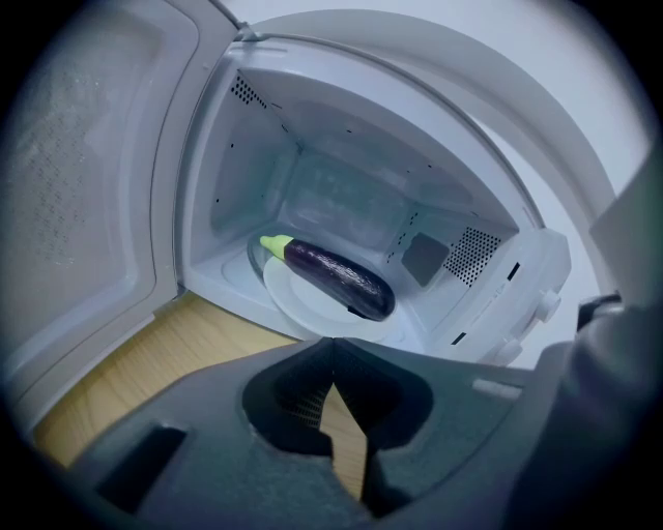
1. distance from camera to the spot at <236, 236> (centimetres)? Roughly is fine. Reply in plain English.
Relative to the camera, the spot at <236, 236> sits at a depth of 20 centimetres.
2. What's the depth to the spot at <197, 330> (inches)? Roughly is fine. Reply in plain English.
The spot at <197, 330> is at a depth of 5 inches.
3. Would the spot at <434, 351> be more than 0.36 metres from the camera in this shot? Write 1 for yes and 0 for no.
0
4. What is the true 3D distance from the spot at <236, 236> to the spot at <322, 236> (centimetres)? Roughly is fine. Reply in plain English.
From the spot at <236, 236> to the spot at <322, 236> it is 21 centimetres.
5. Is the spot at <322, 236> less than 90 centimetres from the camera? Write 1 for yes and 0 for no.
1
